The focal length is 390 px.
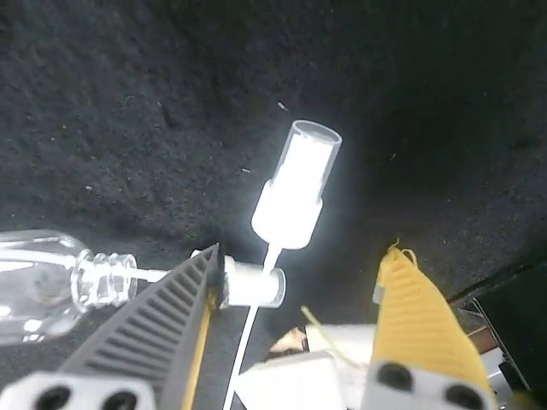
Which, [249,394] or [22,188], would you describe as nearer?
[22,188]

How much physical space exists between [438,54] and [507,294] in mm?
135

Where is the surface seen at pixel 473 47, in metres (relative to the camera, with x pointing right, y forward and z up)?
(0.070, 0.130, 0.051)

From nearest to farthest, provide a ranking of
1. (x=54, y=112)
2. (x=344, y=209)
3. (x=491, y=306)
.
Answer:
1. (x=54, y=112)
2. (x=344, y=209)
3. (x=491, y=306)

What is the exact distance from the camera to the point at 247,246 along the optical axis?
0.18 meters

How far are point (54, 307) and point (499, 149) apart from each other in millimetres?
183

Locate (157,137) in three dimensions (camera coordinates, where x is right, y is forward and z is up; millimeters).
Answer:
(-39, 143, 24)

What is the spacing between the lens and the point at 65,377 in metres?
0.07

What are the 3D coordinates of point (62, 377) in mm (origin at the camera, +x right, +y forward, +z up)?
(-38, 73, -34)

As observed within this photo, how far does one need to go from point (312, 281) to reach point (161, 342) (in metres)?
0.11

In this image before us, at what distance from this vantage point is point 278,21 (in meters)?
0.12

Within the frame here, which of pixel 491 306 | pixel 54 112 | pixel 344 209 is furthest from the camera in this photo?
pixel 491 306

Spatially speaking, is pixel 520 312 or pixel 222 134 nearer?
pixel 222 134

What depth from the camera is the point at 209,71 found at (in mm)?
130

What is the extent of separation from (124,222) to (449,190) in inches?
5.47

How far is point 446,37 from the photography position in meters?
0.13

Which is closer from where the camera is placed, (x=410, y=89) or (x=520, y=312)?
(x=410, y=89)

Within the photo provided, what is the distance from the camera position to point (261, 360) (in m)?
0.23

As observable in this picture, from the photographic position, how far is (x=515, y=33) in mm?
128

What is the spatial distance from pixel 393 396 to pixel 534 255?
0.523 feet

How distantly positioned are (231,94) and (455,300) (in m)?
0.16

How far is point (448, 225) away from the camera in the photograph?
0.18m

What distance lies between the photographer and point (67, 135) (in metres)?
0.14
